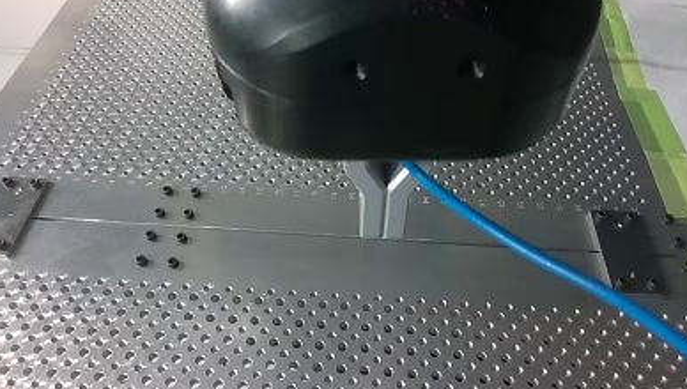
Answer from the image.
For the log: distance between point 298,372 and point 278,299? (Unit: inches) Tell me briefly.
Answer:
Straight-line distance, point 298,372 to point 278,299: 2.9 inches.
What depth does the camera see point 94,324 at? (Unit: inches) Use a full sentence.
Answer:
The camera sees point 94,324 at a depth of 18.7 inches.
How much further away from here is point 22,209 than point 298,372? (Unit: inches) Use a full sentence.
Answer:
The camera's distance to point 22,209 is greater than its distance to point 298,372 by 4.1 inches.
